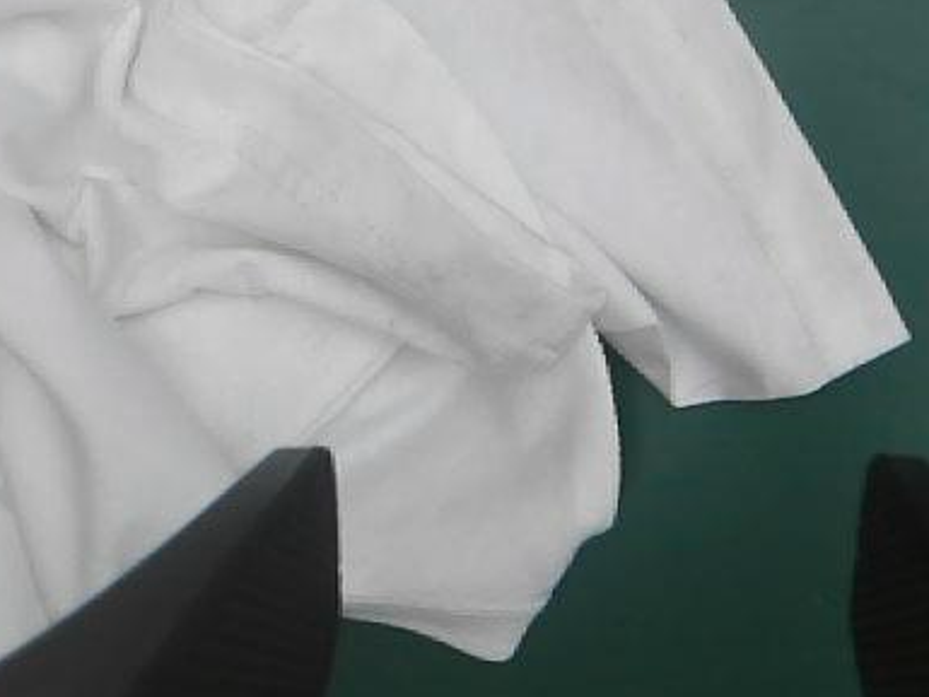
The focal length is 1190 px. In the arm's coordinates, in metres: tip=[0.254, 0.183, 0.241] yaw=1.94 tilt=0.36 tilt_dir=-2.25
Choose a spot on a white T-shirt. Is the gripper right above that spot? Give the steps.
White T-shirt: at (293, 80)
Where the gripper would land: (707, 335)
Error right in the image ≈ -0.091 m
Error up in the image ≈ 0.055 m
Image right, in the arm's axes = (cos(yaw), sin(yaw)) = (cos(1.94), sin(1.94)) = (-0.361, 0.933)
Image up, in the arm's axes = (-sin(yaw), cos(yaw)) = (-0.933, -0.361)
Move = error right * image right + error up * image up = -0.091 * (-0.361, 0.933) + 0.055 * (-0.933, -0.361) = (-0.018, -0.105) m
New position = tip + move = (0.254, 0.183) + (-0.018, -0.105) = (0.236, 0.078) m
Distance to move = sqrt((-0.018)^2 + (-0.105)^2) = 0.107 m
Lined up (within 0.02 m)? 0.107 >= 0.02, so no
